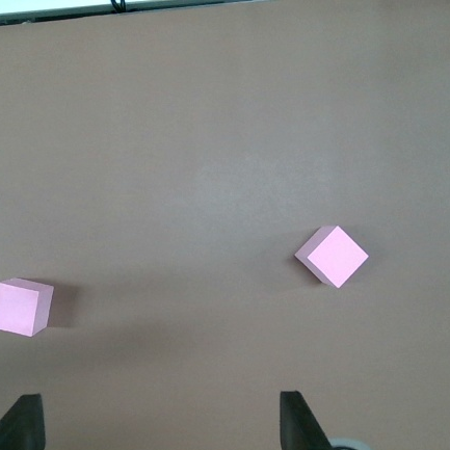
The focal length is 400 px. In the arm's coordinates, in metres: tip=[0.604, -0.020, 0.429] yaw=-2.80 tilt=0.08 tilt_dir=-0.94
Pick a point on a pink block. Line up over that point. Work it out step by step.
Pink block: pixel (331, 254)
Going straight down, the gripper lands at: (186, 280)
Offset right in the picture ≈ 0.192 m
Offset up in the picture ≈ 0.039 m
Picture right, in the arm's axes = (cos(yaw), sin(yaw)) = (cos(-2.80), sin(-2.80)) = (-0.942, -0.335)
Picture up, in the arm's axes = (-sin(yaw), cos(yaw)) = (0.335, -0.942)
Move = offset right · picture right + offset up · picture up = 0.192 · (-0.942, -0.335) + 0.039 · (0.335, -0.942) = (-0.168, -0.101) m
Target = tip + move = (0.604, -0.020) + (-0.168, -0.101) = (0.436, -0.121) m
Distance to move = √((-0.168)² + (-0.101)²) = 0.196 m
Lined up before moving (within 0.02 m)? 0.196 ≥ 0.02, so no
